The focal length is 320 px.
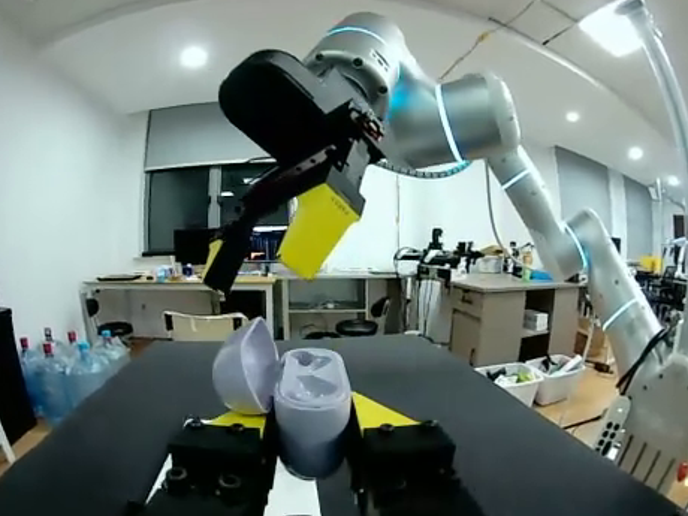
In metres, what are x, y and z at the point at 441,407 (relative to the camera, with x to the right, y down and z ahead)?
(0.146, 0.212, 0.403)

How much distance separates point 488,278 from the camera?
6.769ft

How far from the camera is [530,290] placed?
2058 millimetres

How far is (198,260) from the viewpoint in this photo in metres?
2.336

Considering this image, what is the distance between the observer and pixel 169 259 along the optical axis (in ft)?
8.623

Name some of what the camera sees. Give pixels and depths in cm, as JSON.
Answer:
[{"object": "case", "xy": [311, 394], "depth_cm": 9.4}]

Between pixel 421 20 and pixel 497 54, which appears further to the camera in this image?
pixel 497 54

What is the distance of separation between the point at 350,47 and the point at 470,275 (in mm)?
2203

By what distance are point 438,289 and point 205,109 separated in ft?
8.987

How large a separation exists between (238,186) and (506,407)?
2907mm

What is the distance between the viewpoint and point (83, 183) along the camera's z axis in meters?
1.881

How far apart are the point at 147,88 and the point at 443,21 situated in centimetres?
243.3

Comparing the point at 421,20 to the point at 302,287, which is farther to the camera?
the point at 302,287

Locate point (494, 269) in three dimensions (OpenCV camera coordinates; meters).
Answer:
(1.274, 0.084, 2.451)

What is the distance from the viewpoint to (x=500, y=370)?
1.539 meters

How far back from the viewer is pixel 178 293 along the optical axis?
2508 millimetres

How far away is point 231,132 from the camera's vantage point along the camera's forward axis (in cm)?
275.7

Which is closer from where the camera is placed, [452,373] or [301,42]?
[452,373]
